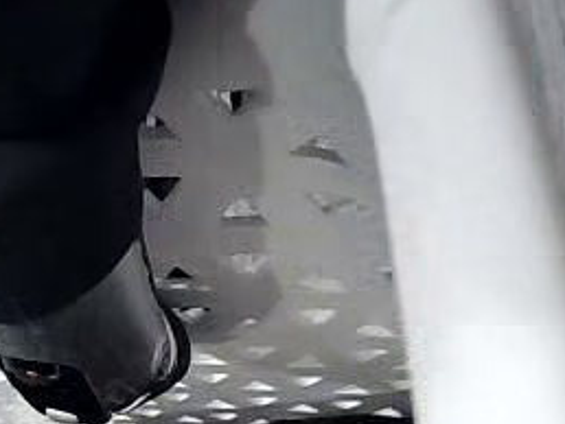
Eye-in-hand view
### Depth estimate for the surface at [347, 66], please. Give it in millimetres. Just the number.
69

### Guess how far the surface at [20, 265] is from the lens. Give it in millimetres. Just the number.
64

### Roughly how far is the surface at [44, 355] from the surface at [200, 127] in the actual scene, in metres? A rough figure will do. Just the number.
0.03

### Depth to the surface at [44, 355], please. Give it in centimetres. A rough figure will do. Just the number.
8

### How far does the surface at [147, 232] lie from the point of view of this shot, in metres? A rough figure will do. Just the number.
0.10

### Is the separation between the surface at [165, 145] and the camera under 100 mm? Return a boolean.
True

